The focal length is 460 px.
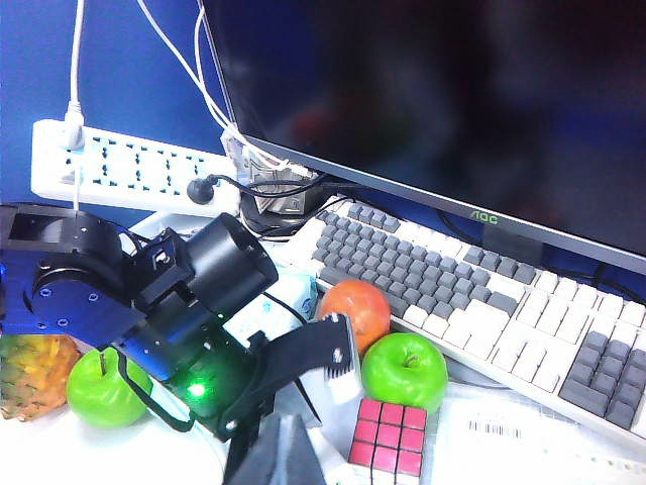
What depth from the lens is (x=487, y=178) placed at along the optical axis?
371mm

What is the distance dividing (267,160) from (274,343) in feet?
0.909

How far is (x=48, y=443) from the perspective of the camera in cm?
47.2

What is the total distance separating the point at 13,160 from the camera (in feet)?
1.909

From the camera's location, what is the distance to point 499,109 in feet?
1.082

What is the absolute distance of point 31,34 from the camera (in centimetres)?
54.7

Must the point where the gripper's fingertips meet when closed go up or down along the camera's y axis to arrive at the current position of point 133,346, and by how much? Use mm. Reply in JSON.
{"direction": "down", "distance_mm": 30}

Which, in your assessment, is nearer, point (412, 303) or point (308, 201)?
point (412, 303)

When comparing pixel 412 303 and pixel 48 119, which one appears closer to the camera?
pixel 412 303

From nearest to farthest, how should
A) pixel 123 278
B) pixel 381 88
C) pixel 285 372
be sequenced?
pixel 123 278 → pixel 285 372 → pixel 381 88

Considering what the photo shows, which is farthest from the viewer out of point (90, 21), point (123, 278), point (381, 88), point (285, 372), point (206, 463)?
point (90, 21)

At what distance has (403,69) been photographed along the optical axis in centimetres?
35.6

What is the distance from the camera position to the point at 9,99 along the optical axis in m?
0.553

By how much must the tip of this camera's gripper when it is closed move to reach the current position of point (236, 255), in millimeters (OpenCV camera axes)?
(-49, -28, 194)

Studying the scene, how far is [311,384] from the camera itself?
1.604 ft

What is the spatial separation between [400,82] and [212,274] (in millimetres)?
210

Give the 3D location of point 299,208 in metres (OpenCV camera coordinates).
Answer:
(-0.042, -0.046, 0.655)

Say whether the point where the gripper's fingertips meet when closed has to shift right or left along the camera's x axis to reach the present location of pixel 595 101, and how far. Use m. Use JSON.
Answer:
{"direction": "right", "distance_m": 0.175}

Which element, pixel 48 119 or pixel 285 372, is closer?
pixel 285 372

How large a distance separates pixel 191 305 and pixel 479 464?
0.947 feet

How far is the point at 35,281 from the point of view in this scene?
0.799 feet

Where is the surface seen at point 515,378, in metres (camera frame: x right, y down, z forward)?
(0.176, 0.129, 0.434)

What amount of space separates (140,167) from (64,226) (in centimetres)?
40.2

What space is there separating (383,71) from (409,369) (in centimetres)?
25.9

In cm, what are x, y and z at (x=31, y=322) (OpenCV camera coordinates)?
(-16.6, 4.6, 25.7)

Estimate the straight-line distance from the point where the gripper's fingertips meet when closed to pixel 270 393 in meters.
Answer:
0.248

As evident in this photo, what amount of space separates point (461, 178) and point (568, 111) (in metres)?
0.101
